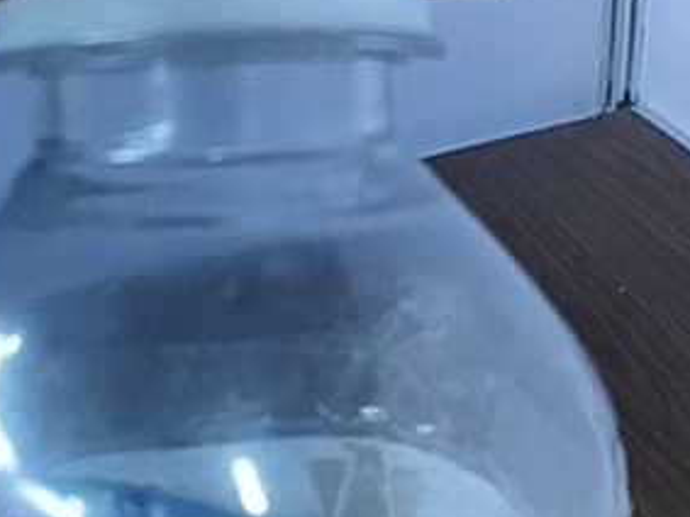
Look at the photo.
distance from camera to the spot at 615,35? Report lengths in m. 0.817
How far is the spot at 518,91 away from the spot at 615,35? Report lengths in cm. 12.9
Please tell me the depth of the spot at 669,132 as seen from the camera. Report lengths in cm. 77.2
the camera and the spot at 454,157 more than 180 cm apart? no
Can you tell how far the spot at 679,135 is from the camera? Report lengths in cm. 76.4
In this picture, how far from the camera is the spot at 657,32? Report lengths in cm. 78.3
